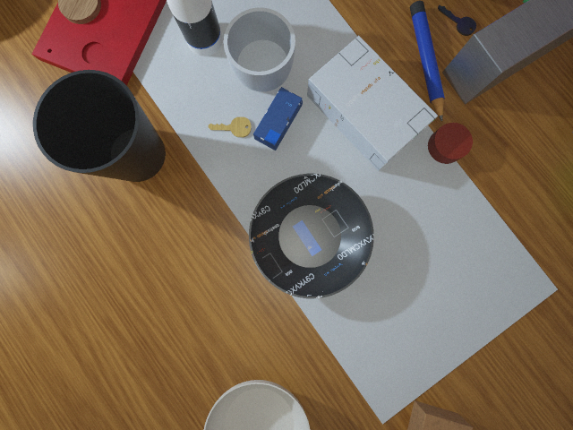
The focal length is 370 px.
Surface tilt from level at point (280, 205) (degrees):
39
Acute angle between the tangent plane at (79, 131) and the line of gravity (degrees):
7
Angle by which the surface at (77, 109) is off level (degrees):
82
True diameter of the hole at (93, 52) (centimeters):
2.7
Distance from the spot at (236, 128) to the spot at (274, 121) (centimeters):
4.7
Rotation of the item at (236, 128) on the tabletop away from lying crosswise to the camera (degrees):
1
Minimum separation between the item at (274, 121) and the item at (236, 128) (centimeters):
0.9
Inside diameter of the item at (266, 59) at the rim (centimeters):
6.6
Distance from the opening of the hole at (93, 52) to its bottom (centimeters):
0.3
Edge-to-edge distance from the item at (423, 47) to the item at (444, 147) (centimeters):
0.7
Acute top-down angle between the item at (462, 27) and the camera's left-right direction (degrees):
30
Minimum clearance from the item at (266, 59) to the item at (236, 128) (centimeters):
3.3
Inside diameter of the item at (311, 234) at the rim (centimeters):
12.3
